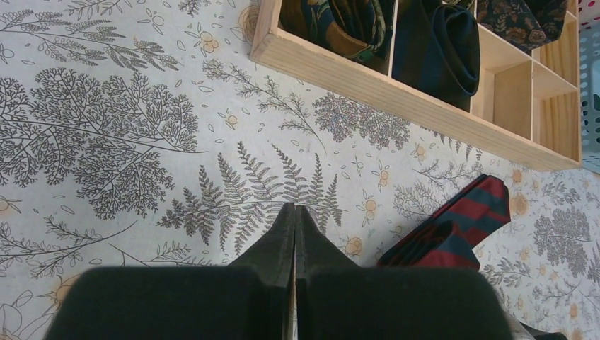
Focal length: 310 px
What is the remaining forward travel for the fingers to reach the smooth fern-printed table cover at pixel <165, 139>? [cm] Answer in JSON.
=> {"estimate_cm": 8.4}
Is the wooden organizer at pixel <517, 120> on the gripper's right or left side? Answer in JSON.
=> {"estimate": "right"}
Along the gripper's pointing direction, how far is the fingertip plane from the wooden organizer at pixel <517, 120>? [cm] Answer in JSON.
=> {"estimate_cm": 20.8}
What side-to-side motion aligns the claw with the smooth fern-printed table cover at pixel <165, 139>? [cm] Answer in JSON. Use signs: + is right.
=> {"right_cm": -10.0}
